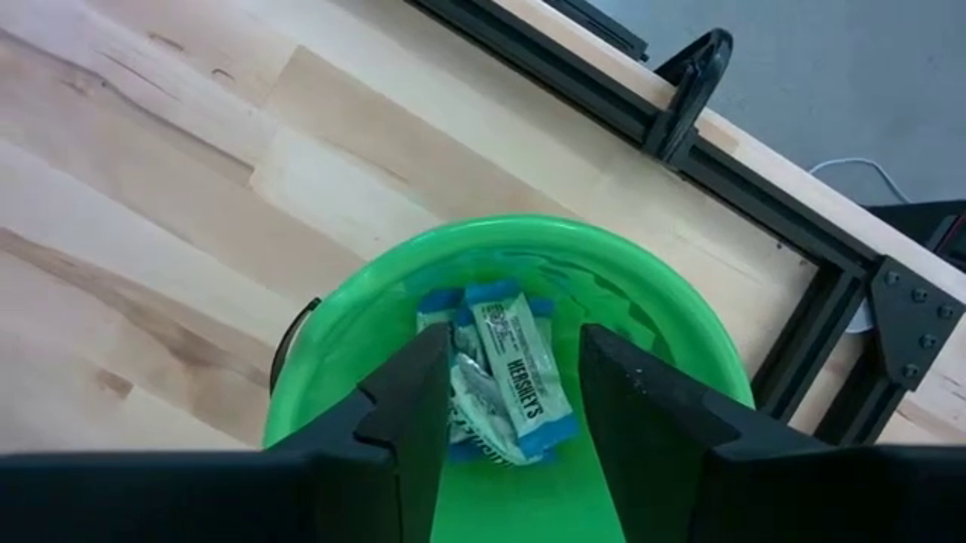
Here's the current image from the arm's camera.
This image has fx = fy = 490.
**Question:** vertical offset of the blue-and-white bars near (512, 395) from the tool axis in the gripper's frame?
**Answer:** Down 9.5 centimeters.

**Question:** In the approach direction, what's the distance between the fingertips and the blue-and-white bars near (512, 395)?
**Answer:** 11.9 centimeters.

